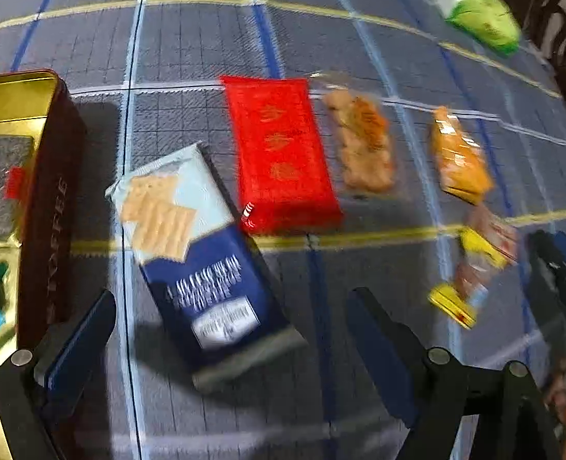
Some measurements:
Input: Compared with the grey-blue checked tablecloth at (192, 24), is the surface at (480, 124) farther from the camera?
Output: yes
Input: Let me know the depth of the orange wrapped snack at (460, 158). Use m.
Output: About 0.200 m.
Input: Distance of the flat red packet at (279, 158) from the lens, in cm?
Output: Roughly 18.0 cm from the viewpoint.
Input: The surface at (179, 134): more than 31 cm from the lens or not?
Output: no
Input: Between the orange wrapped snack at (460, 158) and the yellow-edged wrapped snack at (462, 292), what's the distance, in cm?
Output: Straight line: 9.2 cm.
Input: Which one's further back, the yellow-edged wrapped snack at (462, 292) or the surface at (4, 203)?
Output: The yellow-edged wrapped snack at (462, 292).
